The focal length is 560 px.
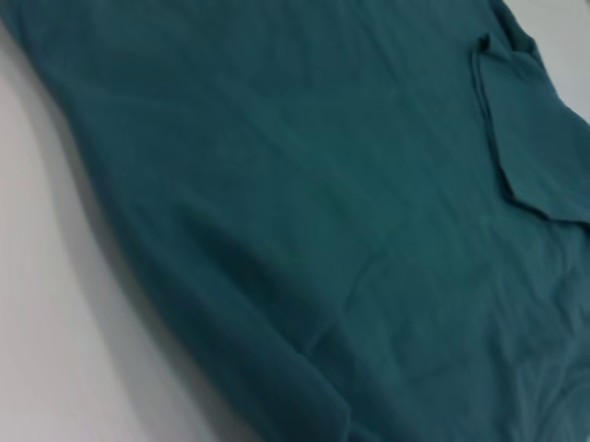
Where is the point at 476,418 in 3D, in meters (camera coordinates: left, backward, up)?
(-0.091, -0.276, -0.094)

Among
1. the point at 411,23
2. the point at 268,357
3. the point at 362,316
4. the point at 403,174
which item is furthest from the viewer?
the point at 411,23

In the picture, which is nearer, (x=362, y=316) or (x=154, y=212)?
(x=154, y=212)

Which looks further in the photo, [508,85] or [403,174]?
[508,85]

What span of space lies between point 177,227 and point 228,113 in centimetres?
7.9

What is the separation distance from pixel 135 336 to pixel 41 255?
4.5cm

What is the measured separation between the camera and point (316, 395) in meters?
0.23

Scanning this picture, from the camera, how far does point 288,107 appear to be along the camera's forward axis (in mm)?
316

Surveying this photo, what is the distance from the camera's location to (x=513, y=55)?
0.52 m

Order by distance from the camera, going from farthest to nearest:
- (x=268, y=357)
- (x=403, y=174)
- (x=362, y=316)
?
(x=403, y=174) > (x=362, y=316) > (x=268, y=357)

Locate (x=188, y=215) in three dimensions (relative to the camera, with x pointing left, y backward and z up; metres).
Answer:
(0.043, -0.241, 0.004)

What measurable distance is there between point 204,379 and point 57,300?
0.06 m

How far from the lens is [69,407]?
0.600ft

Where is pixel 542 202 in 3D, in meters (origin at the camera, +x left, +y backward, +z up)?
(-0.187, -0.418, 0.017)

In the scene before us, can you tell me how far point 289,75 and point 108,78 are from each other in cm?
11.4

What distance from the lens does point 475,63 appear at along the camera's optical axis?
0.48m

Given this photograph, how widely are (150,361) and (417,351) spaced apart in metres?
0.13

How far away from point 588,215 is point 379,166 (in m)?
0.21

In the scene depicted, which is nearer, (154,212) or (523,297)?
(154,212)

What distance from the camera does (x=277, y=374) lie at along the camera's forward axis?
0.23 metres

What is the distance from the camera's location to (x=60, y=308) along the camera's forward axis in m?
0.20

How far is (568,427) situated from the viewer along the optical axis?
31.0 cm

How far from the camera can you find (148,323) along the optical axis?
212 mm
